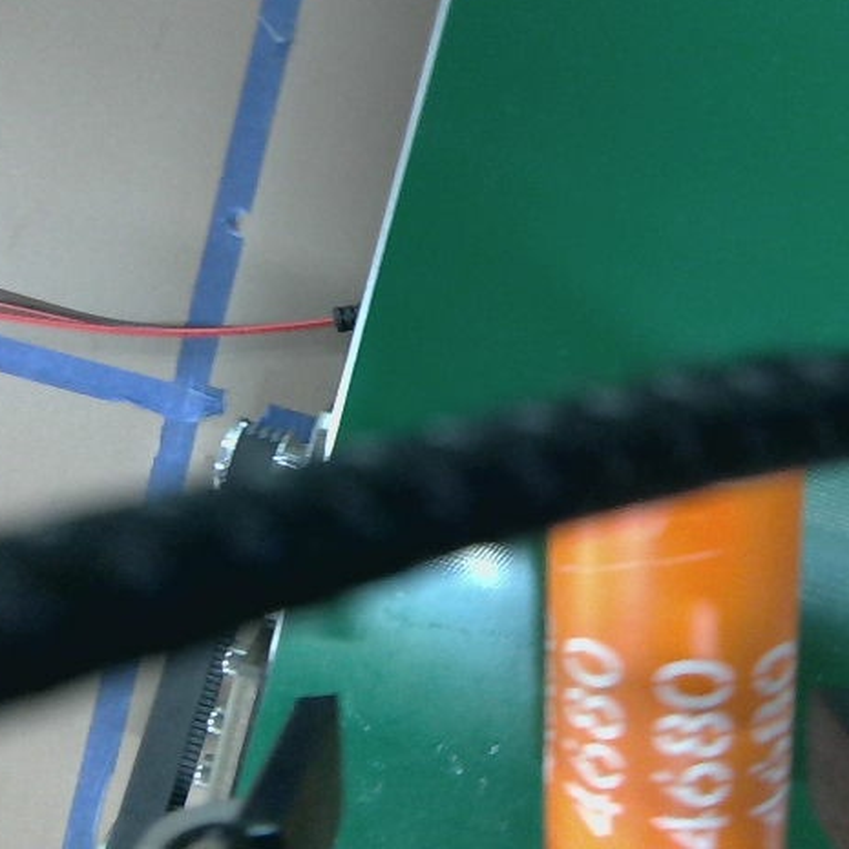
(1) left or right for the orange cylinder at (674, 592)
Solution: Right.
